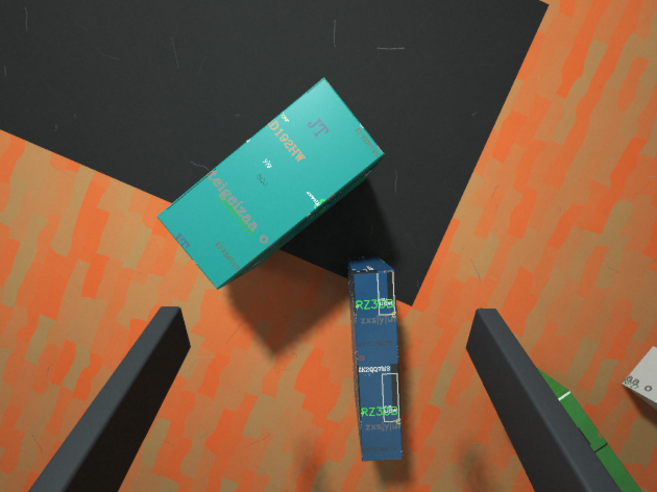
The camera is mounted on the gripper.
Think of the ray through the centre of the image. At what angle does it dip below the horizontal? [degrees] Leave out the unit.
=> 86
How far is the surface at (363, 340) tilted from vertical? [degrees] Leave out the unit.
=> 90
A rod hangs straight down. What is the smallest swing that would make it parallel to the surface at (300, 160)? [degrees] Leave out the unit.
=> 90
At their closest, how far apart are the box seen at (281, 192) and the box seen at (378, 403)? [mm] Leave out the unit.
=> 40
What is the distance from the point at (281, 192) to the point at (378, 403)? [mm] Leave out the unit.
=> 132
